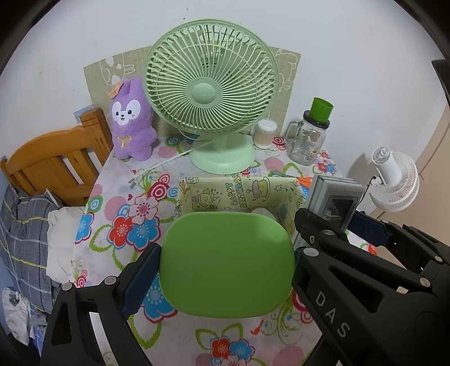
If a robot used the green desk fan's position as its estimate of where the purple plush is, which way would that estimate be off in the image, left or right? right
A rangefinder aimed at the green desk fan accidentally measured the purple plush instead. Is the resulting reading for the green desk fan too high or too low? too high
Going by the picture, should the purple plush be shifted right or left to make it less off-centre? right
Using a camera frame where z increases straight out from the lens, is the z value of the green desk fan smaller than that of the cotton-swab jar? yes
